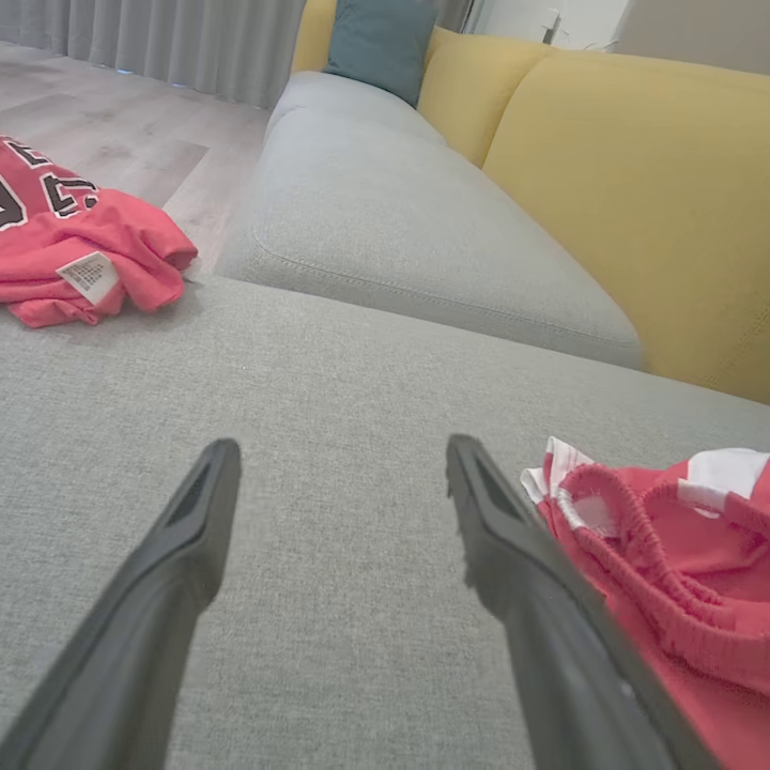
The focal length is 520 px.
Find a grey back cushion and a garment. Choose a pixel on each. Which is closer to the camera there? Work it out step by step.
Grey back cushion: at (380, 35), depth ≈ 235.1 cm
Garment: at (4, 231), depth ≈ 32.6 cm
Compare the depths: 32.6 < 235.1
Answer: garment
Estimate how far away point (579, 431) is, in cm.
33.9
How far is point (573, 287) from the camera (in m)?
0.707
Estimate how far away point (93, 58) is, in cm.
312.8
